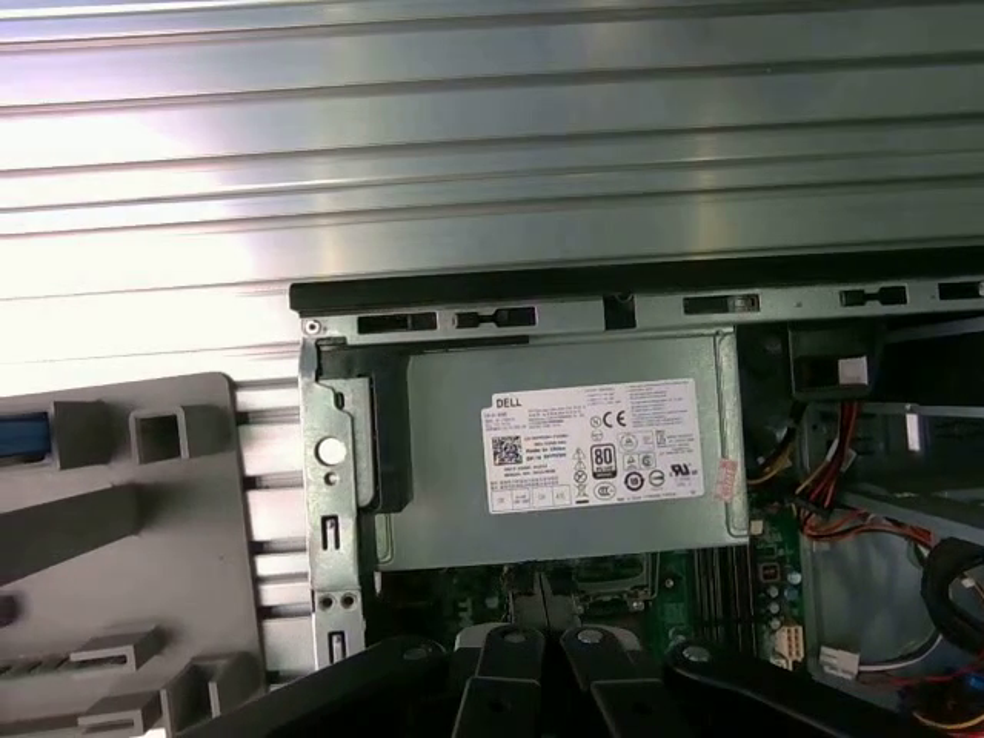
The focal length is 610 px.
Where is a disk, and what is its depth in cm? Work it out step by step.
Pixel: (19, 437)
Edges: (26, 414), (26, 462)
Size in pixels = 462 - 414 = 48 px
Physical size: about 2.5 cm
Depth = focal length * physical size / size in pixels = 610 * 2.5 / 48 = 31.8 cm
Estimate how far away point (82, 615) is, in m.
0.359
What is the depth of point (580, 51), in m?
0.379
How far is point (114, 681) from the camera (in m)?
0.356
